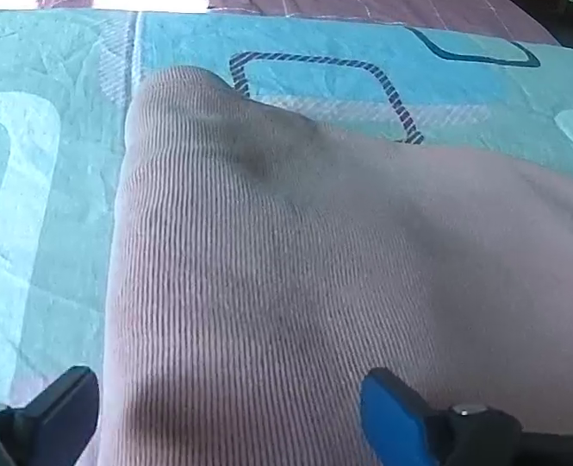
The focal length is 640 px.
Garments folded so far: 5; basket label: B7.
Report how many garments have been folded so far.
5 garments
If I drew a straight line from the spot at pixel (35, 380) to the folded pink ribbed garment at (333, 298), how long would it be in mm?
about 108 millimetres
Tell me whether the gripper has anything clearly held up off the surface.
No, nothing is clearly being held up off the surface by the gripper.
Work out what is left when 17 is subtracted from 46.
Subtracting 17 from 46 leaves 29.
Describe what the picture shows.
A greyish-pink ribbed piece of fabric lies on a blue patterned cloth, with dark gripper fingers at the bottom edge of the view.
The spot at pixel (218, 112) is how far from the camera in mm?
about 274 millimetres
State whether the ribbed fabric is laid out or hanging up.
The ribbed fabric is laid out on the surface.
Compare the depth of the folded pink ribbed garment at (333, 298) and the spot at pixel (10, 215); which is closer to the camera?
the folded pink ribbed garment at (333, 298)
